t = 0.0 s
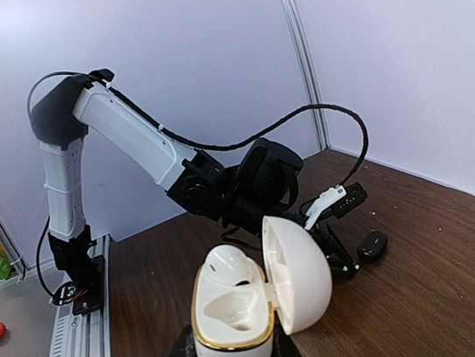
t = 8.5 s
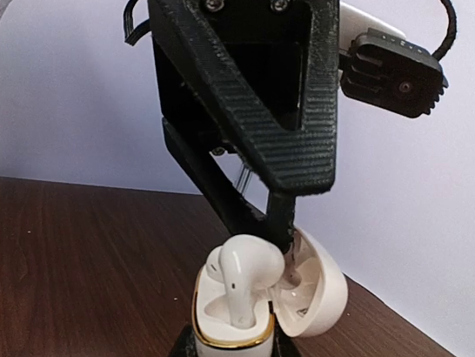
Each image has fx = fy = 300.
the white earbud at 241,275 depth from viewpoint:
6.8 cm
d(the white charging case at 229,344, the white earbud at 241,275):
1.7 cm
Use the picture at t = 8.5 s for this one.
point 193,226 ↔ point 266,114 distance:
55.0 cm
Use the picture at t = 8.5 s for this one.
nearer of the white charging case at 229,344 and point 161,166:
the white charging case at 229,344
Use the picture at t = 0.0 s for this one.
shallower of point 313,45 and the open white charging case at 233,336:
the open white charging case at 233,336
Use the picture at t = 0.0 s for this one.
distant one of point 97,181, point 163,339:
point 97,181
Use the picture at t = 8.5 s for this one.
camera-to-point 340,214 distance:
68.0 cm
